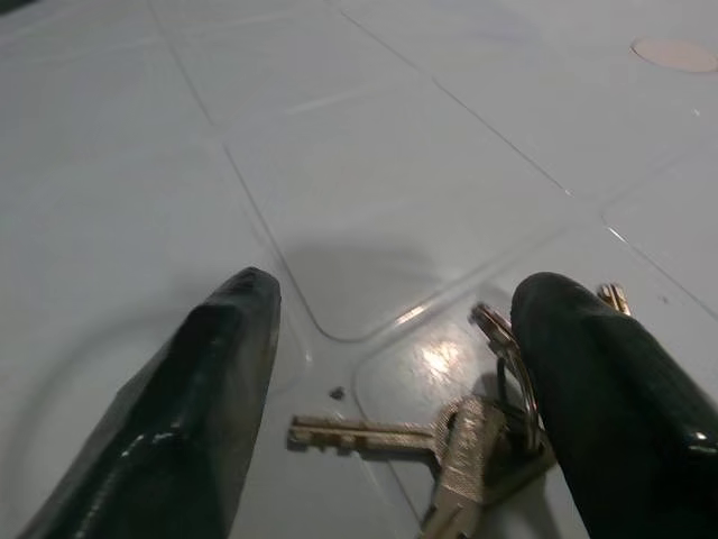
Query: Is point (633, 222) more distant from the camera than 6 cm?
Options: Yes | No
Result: Yes
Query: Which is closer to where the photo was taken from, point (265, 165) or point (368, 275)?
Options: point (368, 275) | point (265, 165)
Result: point (368, 275)
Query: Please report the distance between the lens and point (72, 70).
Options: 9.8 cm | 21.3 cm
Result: 21.3 cm
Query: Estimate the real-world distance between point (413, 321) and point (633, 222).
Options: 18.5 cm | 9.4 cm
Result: 9.4 cm
